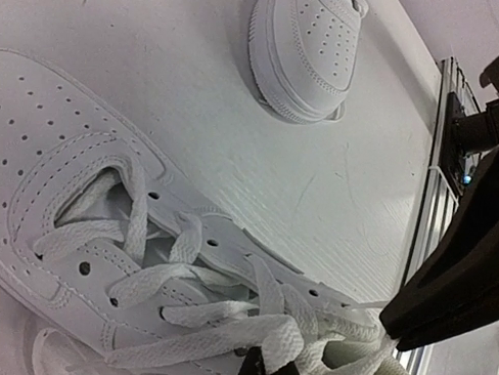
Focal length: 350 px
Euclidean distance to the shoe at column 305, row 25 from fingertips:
20.8 centimetres
